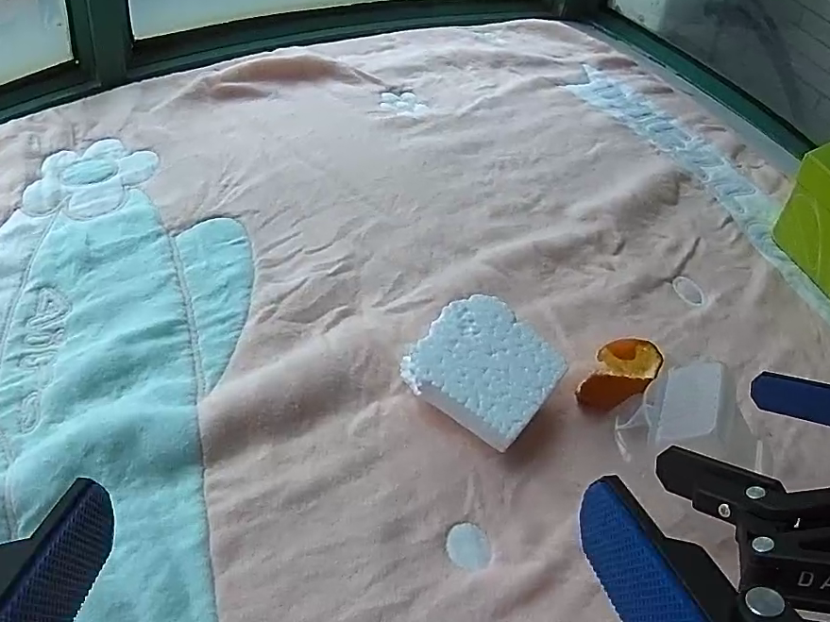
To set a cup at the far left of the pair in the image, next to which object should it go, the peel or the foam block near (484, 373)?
the foam block
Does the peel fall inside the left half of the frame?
no
